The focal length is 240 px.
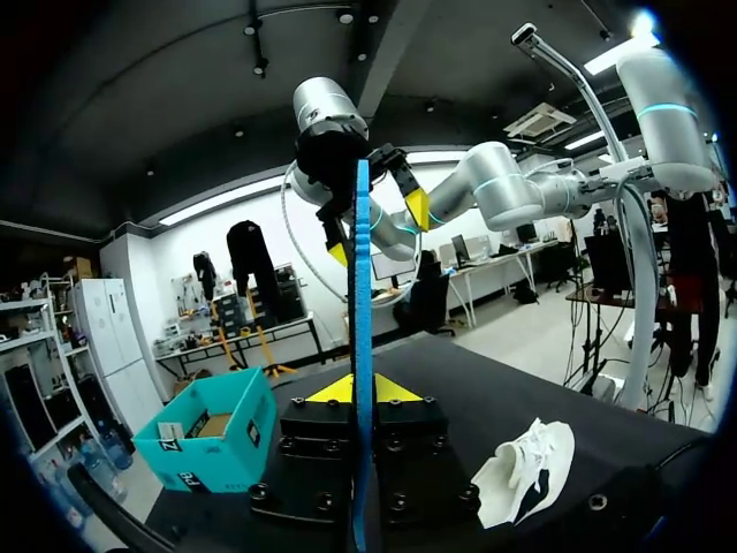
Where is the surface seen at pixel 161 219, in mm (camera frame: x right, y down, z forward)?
(-2727, -839, 2305)

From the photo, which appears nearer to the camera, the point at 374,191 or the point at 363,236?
the point at 363,236

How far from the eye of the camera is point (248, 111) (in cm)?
212.4

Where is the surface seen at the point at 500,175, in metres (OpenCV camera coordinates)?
(0.259, -0.206, 0.386)

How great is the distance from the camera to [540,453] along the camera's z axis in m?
0.192

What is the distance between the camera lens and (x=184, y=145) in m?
2.150

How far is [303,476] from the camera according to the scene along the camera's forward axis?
1.86 inches

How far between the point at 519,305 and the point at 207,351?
4.677m

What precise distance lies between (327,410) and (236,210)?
3.615 meters

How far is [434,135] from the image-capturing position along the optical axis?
121.85 inches

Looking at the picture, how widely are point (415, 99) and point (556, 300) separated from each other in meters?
3.518

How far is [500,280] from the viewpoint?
389.7 centimetres

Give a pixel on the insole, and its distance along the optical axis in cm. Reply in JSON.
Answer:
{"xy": [363, 347], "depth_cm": 7.4}

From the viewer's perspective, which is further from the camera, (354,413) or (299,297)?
(299,297)

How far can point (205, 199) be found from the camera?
2481 millimetres

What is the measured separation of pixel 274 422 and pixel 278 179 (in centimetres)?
286.6

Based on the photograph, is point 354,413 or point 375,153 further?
point 375,153

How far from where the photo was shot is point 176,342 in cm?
249.4
